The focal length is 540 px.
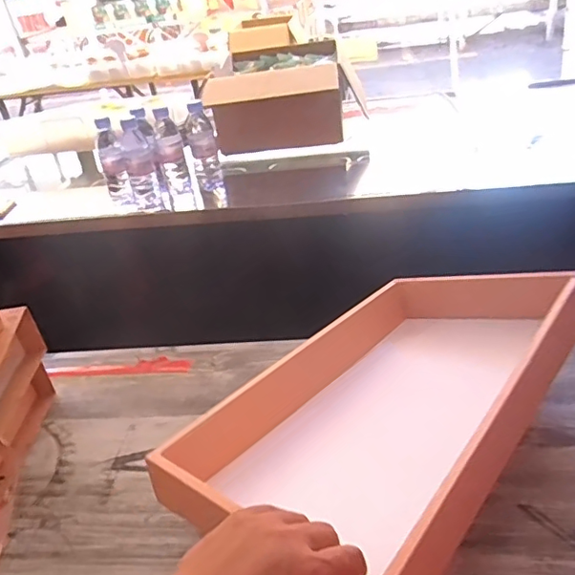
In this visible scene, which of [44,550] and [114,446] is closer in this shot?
[44,550]

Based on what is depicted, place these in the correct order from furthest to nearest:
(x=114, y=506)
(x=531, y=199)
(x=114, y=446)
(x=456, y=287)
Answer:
1. (x=531, y=199)
2. (x=456, y=287)
3. (x=114, y=446)
4. (x=114, y=506)

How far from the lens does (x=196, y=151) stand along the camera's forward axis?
115.0cm

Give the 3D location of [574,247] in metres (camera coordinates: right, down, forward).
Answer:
(0.598, -0.083, 1.129)

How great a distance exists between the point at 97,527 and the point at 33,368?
0.859 feet

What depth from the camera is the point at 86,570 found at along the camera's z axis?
1.834ft

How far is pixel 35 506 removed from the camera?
2.093ft

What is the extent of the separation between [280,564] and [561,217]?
0.968 meters

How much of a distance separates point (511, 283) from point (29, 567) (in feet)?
2.164

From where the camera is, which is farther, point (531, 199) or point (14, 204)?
point (14, 204)

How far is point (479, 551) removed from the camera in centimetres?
51.9

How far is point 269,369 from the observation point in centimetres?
79.1

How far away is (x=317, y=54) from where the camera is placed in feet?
4.958

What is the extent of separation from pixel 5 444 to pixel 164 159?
680 mm

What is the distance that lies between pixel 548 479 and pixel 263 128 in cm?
101.3

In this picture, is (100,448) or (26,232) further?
(26,232)

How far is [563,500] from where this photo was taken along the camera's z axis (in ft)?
1.819

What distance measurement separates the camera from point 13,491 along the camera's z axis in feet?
2.131

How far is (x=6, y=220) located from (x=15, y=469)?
2.295ft

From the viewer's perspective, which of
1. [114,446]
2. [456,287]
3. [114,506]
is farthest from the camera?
[456,287]

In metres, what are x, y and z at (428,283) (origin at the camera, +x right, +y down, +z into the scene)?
(0.207, -0.006, 0.795)

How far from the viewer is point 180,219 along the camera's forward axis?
1.119m

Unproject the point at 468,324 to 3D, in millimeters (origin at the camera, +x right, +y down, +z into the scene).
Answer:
(265, 54, 793)
